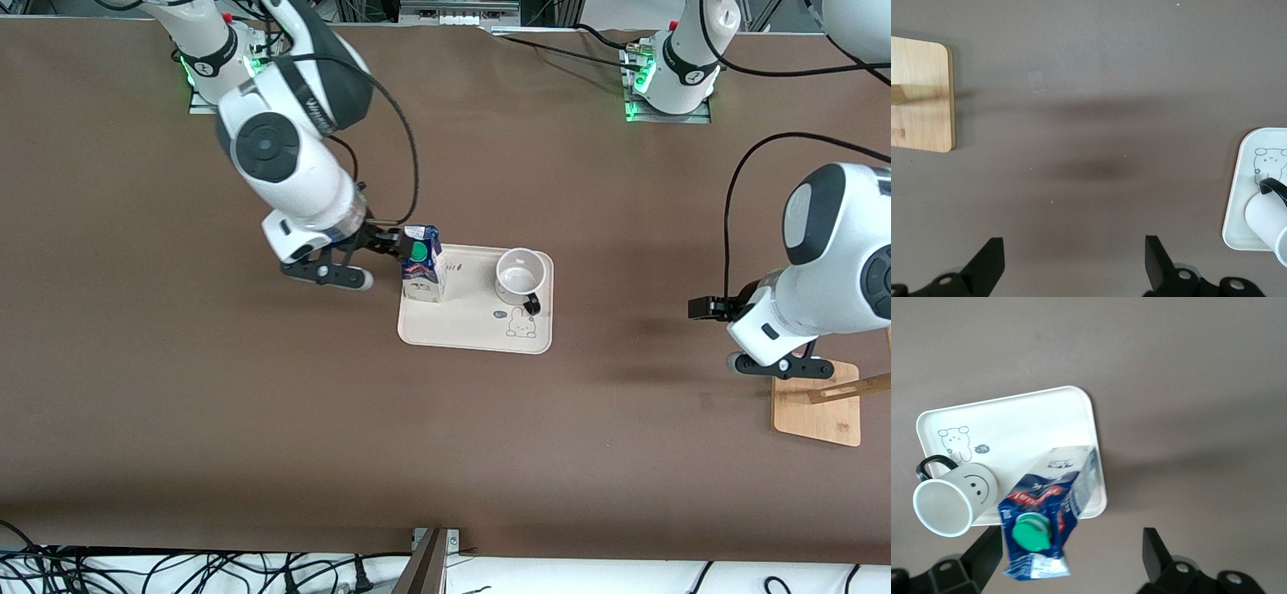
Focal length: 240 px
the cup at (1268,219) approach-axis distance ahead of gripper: 18.2 centimetres
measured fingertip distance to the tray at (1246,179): 34.7 centimetres
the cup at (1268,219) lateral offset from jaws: 27.1 centimetres to the right
